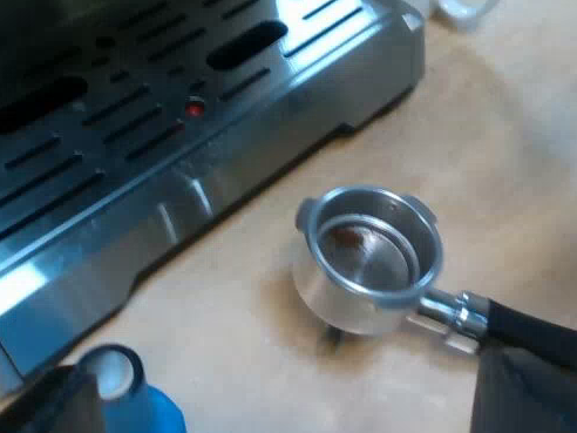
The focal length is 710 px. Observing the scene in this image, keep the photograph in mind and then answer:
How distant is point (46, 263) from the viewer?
28.7 centimetres

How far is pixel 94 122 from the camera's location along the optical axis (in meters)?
0.341

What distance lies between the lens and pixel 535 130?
1.475ft

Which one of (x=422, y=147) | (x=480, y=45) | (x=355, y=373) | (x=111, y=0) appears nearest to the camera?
(x=355, y=373)

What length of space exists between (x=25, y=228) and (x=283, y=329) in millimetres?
126

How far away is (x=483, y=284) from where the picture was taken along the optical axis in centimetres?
36.9

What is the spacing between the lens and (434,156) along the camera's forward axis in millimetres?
428

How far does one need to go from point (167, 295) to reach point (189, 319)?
1.8cm

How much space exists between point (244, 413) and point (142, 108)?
15.4 cm

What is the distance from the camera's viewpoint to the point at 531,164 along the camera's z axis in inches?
16.94

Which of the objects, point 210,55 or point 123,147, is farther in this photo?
point 210,55

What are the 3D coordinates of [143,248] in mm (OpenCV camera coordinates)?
(-65, 14, 319)

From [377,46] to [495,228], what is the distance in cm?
12.0

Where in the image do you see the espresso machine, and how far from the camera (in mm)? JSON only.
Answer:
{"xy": [120, 128], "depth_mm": 340}

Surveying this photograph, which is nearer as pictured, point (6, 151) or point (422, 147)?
point (6, 151)

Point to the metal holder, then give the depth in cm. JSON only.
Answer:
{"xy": [368, 259], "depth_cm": 31.5}

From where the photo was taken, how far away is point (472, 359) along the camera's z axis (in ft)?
1.112

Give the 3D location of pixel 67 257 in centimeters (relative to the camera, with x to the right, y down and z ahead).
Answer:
(-9.1, 1.7, 29.2)

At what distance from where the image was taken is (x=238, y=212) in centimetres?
38.6
